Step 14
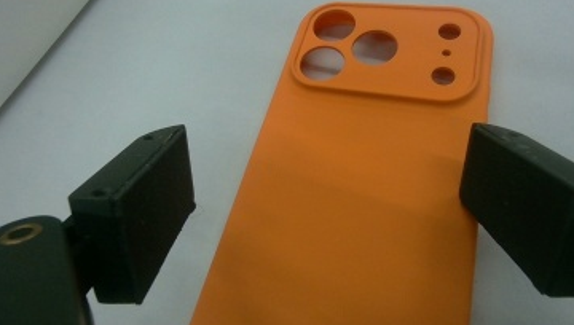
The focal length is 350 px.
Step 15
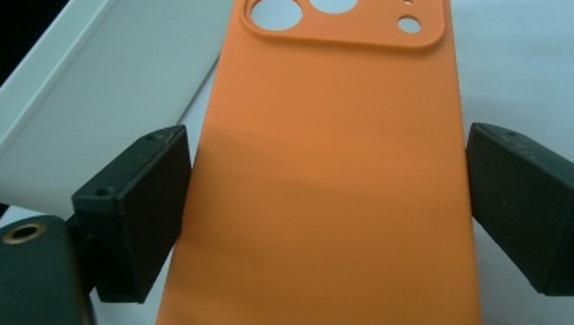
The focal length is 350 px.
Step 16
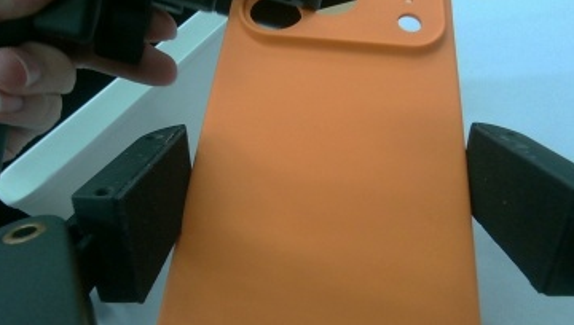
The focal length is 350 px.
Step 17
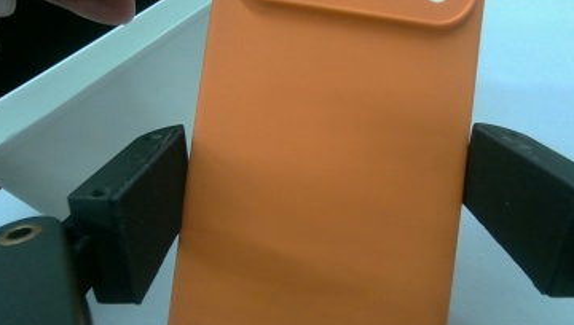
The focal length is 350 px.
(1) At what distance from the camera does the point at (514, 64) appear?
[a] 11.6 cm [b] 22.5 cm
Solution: b
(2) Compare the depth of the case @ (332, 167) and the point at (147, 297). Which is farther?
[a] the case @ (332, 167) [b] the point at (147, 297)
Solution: b
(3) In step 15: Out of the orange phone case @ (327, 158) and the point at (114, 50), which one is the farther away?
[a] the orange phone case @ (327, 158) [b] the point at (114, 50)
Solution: b
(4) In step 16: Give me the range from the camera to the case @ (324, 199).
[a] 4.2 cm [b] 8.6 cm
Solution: b
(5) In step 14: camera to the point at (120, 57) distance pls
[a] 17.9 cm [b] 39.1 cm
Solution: a
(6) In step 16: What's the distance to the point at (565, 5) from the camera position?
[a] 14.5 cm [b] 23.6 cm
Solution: b
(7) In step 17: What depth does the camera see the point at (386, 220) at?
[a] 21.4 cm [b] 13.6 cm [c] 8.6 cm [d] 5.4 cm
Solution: c
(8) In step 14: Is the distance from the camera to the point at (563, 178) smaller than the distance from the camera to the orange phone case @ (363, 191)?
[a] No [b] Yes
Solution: b
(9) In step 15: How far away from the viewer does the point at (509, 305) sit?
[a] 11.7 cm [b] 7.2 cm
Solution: a
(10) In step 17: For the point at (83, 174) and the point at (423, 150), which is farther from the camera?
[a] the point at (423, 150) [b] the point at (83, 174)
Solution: b
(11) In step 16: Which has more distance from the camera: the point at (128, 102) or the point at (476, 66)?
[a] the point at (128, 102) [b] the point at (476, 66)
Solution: a
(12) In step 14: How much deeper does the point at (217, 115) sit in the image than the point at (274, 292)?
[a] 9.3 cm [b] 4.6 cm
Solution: b
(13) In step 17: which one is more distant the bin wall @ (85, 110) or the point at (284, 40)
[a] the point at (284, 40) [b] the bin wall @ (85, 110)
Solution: b
